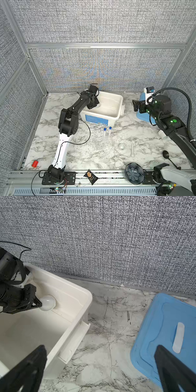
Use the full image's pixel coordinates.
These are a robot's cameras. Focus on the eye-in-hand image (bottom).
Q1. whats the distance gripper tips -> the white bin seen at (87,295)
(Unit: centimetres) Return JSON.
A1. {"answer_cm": 24.2}

